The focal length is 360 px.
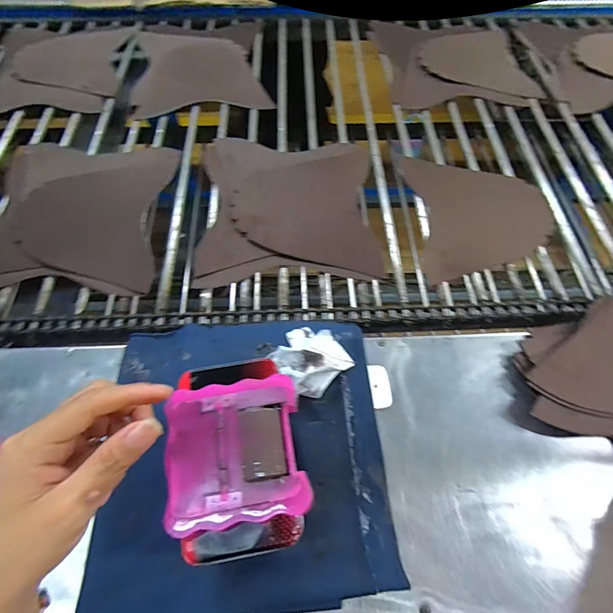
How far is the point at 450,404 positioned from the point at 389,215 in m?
0.317

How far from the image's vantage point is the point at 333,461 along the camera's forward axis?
15.69 inches

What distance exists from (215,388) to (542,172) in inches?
26.69

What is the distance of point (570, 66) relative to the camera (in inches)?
30.91

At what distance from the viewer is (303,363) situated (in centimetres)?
41.0

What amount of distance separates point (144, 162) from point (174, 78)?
21.7cm

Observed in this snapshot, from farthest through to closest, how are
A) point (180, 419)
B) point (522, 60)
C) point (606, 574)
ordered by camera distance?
point (522, 60)
point (606, 574)
point (180, 419)

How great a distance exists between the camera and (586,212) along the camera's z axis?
2.008ft

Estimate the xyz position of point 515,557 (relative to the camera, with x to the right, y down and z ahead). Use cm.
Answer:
(20.9, 25.1, 36.4)

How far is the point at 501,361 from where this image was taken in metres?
0.457

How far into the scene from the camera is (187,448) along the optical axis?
286 mm

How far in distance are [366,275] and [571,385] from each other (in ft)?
0.922

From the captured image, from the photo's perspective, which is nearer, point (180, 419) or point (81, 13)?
point (180, 419)

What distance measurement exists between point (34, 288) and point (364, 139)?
602mm

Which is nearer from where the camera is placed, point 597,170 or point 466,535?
point 466,535

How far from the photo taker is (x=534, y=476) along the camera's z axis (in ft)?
1.320

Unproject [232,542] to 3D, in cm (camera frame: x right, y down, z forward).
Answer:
(-6.0, 18.9, 29.0)

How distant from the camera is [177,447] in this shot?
0.286m

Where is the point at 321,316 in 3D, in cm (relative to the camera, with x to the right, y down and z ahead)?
(2.1, 1.4, 50.5)

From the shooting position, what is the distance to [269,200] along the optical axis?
0.591m

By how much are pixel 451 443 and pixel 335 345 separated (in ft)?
0.574

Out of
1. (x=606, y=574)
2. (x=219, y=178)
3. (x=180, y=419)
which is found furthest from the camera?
(x=219, y=178)

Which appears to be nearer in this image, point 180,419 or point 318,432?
point 180,419
